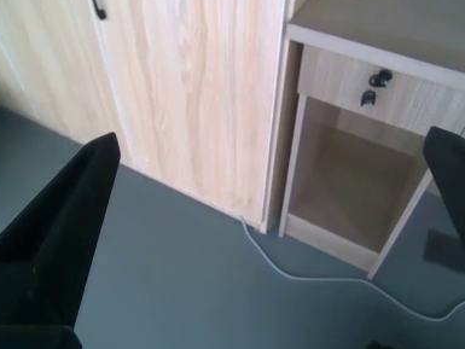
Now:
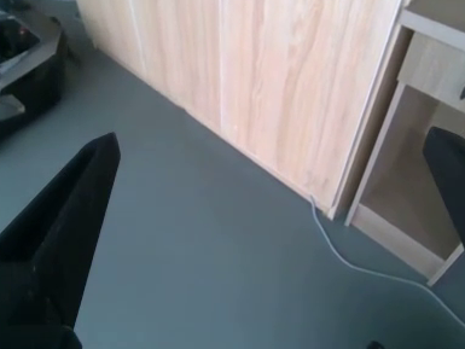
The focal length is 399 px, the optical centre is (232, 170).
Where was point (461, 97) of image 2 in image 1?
[362, 103]
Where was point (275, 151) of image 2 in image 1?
[193, 178]
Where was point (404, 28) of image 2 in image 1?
[292, 42]
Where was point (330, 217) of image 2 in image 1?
[263, 232]
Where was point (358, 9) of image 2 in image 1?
[242, 27]
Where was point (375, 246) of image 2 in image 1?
[311, 252]
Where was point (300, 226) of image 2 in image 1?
[234, 248]
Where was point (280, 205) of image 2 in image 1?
[211, 231]
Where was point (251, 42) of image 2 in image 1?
[142, 72]
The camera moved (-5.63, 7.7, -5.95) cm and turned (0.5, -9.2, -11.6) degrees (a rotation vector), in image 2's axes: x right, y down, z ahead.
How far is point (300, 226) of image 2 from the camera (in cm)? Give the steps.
Match in image 1: (234, 248)
Lens distortion: small
With the camera's turn undone = (234, 248) rotated by (-0.5, 9.2, 11.6) degrees = (282, 258)
Disparity in y = 258 − 226 = 32 px
Pixels from centre = 258 − 170 = 88 px
Depth = (focal length × move down − pixels from centre × move ahead) / disparity = (399 × 7.7 − 88 × (-5.95)) / 32 = (3072.3 − (-523.6)) / 32 = 3595.9 / 32 = 112.4 cm
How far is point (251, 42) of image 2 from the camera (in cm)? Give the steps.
Match in image 1: (142, 72)
Lens distortion: small
With the camera's turn undone = (142, 72) rotated by (-0.5, 9.2, 11.6) degrees = (228, 68)
Disparity in y = 68 − 42 = 26 px
Pixels from centre = 68 − 170 = -102 px
Depth = (focal length × move down − pixels from centre × move ahead) / disparity = (399 × 7.7 − (-102) × (-5.95)) / 26 = (3072.3 − 606.9) / 26 = 2465.4 / 26 = 94.8 cm
